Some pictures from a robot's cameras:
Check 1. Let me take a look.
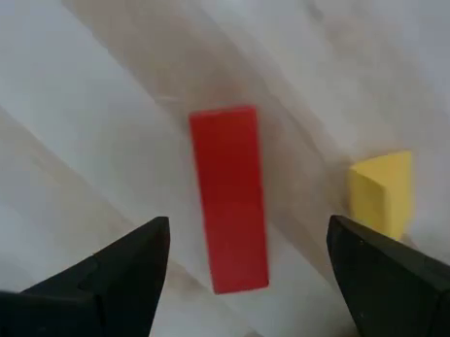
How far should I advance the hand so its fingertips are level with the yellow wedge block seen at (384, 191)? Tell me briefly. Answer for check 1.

0.021 meters or so.

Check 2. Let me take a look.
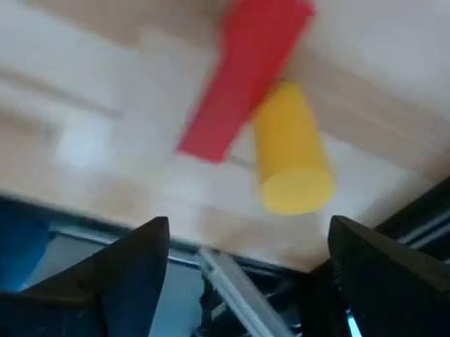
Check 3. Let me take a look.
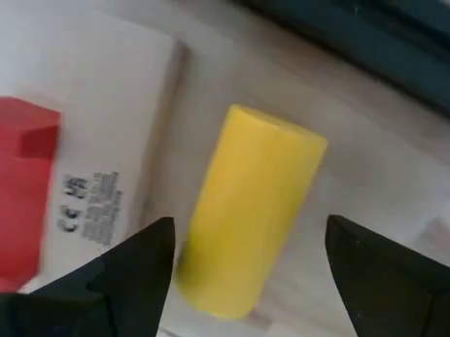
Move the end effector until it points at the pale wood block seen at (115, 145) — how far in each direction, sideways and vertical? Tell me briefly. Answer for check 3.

Just 0.043 meters left and 0.030 meters up.

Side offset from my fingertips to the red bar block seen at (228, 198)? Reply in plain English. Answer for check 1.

0.007 meters left to line up with the red bar block seen at (228, 198).

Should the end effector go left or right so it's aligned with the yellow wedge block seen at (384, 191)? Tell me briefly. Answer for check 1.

Right, no doubt.

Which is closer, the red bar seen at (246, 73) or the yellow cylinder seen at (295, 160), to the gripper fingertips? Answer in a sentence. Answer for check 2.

Closest is the yellow cylinder.

